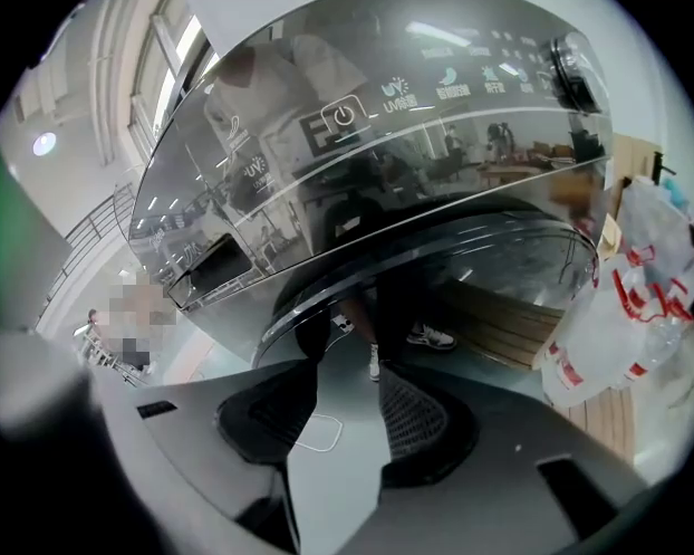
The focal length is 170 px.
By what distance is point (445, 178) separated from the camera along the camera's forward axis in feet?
0.251

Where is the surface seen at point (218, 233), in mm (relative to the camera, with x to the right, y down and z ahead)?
(-94, -31, 103)

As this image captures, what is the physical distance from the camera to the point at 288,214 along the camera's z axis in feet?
0.304

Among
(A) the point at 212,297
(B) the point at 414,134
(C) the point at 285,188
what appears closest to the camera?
(B) the point at 414,134

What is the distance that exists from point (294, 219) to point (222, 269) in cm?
8.5

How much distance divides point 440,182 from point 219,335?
1.001ft

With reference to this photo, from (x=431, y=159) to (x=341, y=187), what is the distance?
48 mm

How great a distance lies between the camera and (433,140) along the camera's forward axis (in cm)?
6.2

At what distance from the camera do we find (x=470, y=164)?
69 mm

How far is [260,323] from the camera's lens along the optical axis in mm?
167

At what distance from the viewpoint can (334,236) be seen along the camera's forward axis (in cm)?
10.0

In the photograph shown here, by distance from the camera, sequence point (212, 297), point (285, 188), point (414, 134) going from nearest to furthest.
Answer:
point (414, 134) < point (285, 188) < point (212, 297)

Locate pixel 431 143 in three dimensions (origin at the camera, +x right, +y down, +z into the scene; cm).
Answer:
(4.1, -6.5, 6.3)

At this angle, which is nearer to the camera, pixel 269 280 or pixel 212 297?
pixel 269 280

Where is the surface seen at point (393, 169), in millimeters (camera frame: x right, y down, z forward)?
(23, -54, 73)

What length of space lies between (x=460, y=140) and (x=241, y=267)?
16.4 centimetres

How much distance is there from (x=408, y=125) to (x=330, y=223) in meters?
0.066

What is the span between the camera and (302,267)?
12.0 centimetres

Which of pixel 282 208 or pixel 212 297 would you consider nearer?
pixel 282 208

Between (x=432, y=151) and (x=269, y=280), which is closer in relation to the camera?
(x=432, y=151)

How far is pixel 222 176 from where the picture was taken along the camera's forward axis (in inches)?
3.09

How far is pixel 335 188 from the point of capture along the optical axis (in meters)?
0.082

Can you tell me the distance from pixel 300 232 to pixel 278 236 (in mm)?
16
